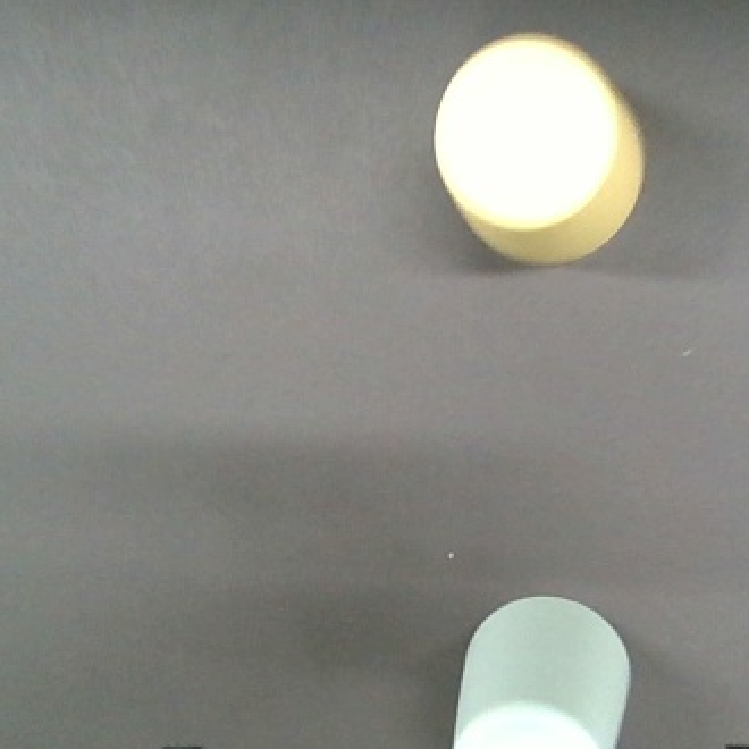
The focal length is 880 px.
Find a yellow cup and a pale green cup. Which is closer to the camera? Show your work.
Yellow cup: pixel (536, 150), depth ≈ 27.3 cm
Pale green cup: pixel (539, 722), depth ≈ 31.2 cm
Depths: 27.3 < 31.2
Answer: yellow cup
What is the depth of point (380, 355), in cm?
38.2
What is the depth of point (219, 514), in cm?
40.8
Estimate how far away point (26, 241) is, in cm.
39.1
